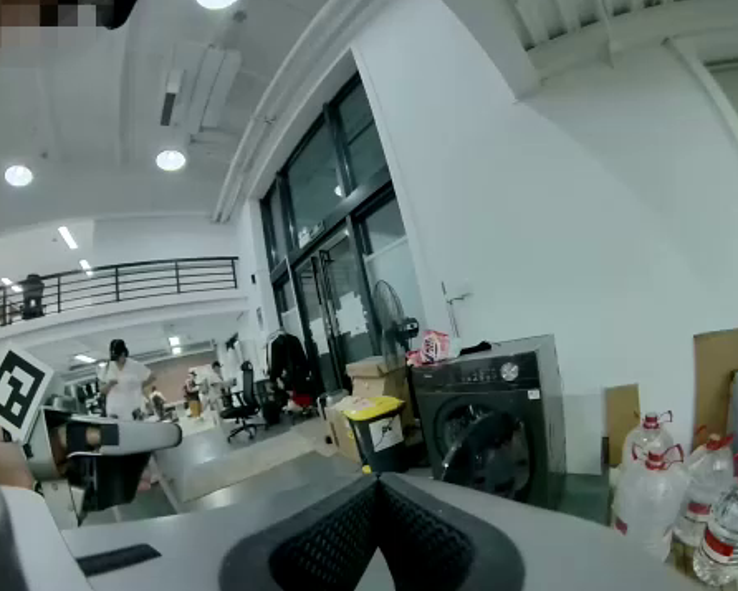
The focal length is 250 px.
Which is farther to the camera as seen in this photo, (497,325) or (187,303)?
(187,303)

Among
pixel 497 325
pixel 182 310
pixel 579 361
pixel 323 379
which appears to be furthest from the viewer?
pixel 182 310

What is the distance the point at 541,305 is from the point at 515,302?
17.1 cm

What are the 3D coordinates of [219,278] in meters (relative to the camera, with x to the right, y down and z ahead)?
(-3.364, -0.476, 5.280)

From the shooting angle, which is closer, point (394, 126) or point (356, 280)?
point (394, 126)

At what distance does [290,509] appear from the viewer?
0.061m

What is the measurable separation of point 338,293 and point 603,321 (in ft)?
9.695

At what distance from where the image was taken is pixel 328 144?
3700mm

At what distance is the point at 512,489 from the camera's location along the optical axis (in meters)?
0.736

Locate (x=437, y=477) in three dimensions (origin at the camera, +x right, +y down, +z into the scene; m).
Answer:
(0.353, 0.924, 1.026)

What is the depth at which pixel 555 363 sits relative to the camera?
3.201 ft

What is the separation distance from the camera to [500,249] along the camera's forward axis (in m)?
1.544

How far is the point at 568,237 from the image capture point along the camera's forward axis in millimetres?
1229

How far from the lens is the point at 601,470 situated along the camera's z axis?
2.728ft

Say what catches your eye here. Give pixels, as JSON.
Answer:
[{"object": "door", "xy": [487, 452]}]

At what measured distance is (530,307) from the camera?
4.577 feet

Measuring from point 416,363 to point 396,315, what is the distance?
2.570 feet

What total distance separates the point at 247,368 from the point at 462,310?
134.34 inches
